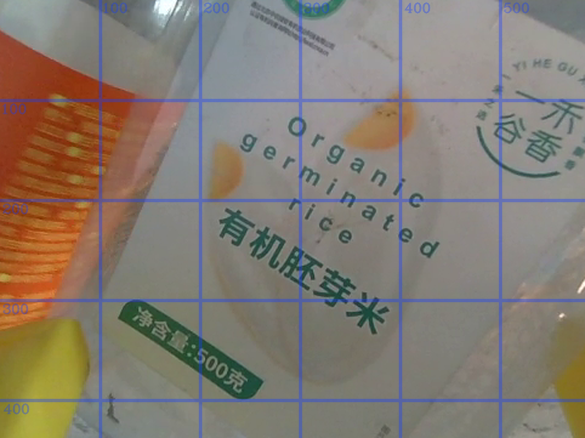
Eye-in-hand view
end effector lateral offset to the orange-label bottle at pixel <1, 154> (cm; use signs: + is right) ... -5.7
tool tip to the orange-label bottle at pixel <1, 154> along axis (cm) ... 0.9
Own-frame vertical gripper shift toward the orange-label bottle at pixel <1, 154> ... up
